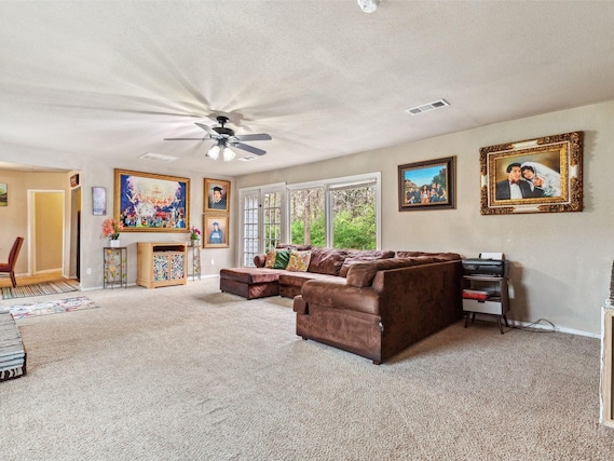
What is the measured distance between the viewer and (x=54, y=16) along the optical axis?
2.12 meters

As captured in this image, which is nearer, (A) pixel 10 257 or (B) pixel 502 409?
(B) pixel 502 409

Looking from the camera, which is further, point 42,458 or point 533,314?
point 533,314

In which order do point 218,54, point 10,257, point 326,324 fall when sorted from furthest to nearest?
1. point 10,257
2. point 326,324
3. point 218,54

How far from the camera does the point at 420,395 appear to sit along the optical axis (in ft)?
7.45

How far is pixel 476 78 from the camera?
10.1 ft

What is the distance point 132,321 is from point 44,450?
8.25 ft

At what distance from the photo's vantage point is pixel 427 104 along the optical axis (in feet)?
12.1

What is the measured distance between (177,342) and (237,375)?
1.04 metres

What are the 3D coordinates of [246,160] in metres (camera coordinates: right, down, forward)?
(-1.22, -1.41, 6.48)

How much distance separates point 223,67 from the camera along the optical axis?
9.23 feet

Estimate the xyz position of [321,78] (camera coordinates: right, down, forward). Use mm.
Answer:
(127, -1423, 3046)

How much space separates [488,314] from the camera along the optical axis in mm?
4035

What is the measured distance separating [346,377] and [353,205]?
15.5 ft

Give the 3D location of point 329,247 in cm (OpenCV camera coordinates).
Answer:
(43, 33, 627)

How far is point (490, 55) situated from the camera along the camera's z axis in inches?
106

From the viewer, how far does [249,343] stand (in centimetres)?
322

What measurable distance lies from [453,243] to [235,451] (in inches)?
161

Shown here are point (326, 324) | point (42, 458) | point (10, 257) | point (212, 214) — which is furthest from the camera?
point (212, 214)

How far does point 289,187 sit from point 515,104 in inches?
171

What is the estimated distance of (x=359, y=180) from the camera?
593 cm

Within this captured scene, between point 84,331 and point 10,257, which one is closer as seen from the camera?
point 84,331

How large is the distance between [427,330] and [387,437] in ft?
6.36
